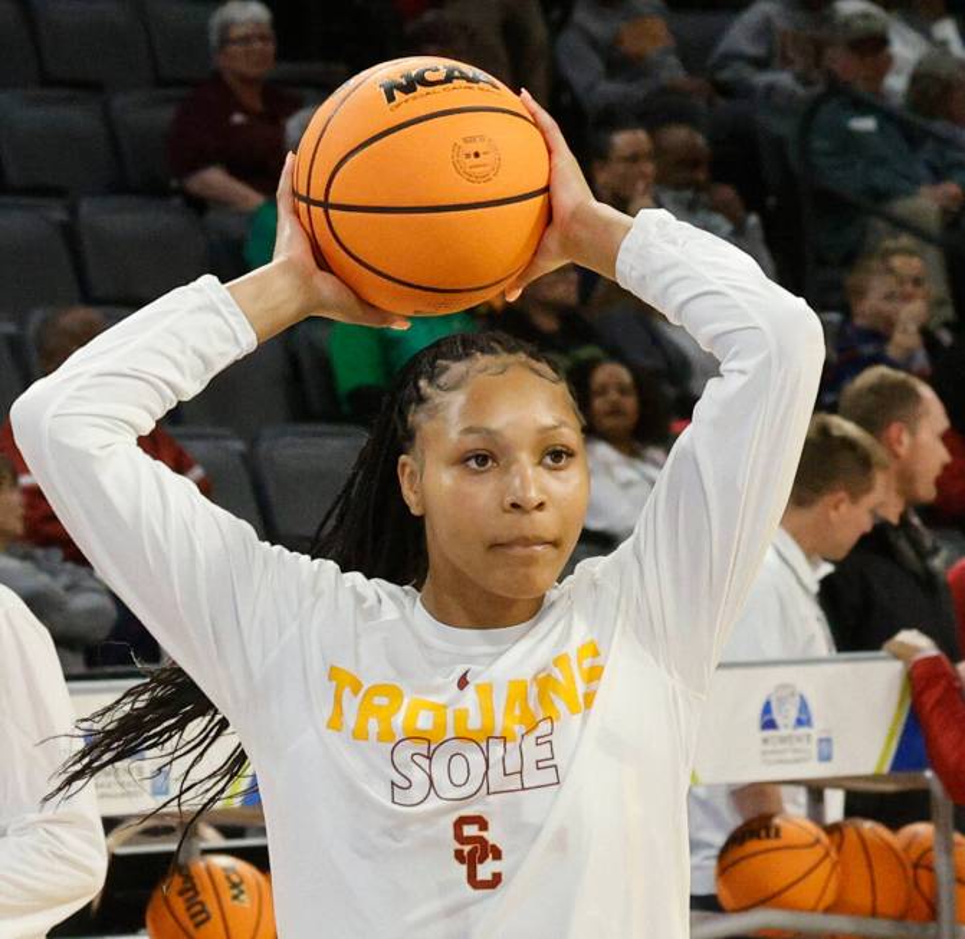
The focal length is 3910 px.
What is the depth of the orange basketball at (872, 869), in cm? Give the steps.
Edge pixels: (867, 821), (867, 917)
Actual span ≈ 22.7 cm
Apparent span = 917 - 821 = 96 px
Depth = focal length × actual span / apparent span = 3910 × 22.7 / 96 = 924.6 cm
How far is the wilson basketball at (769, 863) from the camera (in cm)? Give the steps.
Edge pixels: (716, 863), (837, 863)
Actual span ≈ 27.8 cm
Apparent span = 837 - 716 = 121 px
Depth = focal length × actual span / apparent span = 3910 × 27.8 / 121 = 898.3 cm
